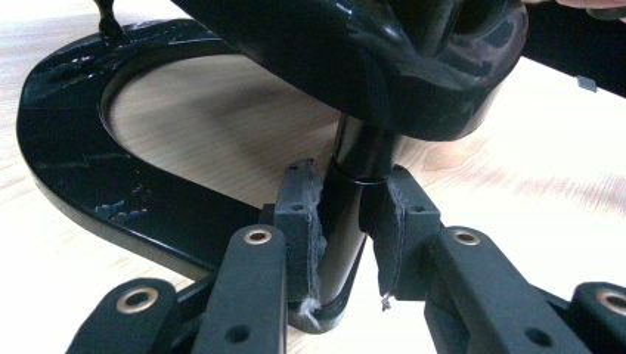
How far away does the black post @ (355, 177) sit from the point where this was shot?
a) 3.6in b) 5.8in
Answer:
a) 3.6in
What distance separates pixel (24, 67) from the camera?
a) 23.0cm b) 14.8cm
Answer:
a) 23.0cm
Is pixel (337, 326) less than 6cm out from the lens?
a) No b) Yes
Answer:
a) No
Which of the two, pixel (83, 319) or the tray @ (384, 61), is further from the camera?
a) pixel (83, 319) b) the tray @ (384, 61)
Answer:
a) pixel (83, 319)
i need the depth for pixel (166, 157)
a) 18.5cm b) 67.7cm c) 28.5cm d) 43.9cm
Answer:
a) 18.5cm
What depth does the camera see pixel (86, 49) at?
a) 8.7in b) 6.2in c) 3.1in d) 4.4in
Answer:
a) 8.7in
